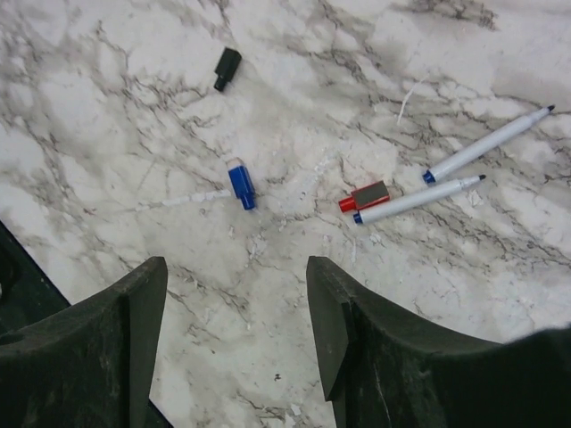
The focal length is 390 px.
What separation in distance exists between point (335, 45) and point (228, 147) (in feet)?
0.369

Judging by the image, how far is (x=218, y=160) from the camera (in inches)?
12.31

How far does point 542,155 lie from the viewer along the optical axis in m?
0.256

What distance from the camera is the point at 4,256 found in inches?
13.86

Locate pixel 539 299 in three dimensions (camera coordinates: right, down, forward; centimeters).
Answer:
(15.5, 5.2, 24.7)

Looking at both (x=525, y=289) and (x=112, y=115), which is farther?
(x=112, y=115)

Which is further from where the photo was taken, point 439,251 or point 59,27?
point 59,27

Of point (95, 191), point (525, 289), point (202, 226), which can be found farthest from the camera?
point (95, 191)

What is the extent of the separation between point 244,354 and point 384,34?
10.23 inches

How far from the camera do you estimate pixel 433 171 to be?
0.864 ft

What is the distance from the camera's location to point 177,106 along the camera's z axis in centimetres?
32.8

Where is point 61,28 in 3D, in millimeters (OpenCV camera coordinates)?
(-228, -188, 374)

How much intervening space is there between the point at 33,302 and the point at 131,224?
129 millimetres

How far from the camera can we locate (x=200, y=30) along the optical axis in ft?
1.086

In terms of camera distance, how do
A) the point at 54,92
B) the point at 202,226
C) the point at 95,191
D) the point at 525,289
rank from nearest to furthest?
the point at 525,289, the point at 202,226, the point at 95,191, the point at 54,92

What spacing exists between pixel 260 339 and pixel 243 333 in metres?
0.014

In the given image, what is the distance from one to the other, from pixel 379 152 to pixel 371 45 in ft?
0.266

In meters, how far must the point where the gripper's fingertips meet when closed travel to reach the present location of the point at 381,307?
0.067

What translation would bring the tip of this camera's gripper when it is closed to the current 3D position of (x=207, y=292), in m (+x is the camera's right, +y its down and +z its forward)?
(-0.043, 0.043, 0.154)

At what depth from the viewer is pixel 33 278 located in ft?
1.145

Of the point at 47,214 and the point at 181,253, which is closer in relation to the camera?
the point at 181,253

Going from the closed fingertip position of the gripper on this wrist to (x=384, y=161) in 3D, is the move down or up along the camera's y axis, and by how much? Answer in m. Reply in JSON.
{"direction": "up", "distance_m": 0.056}

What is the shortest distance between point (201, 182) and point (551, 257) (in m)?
0.247

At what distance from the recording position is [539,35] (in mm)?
264

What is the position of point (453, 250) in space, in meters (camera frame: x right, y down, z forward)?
(0.110, 0.024, 0.262)

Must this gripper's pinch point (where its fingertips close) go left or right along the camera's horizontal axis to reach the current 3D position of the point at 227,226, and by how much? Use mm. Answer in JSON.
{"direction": "left", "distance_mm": 28}

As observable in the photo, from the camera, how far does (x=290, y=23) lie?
1.017ft
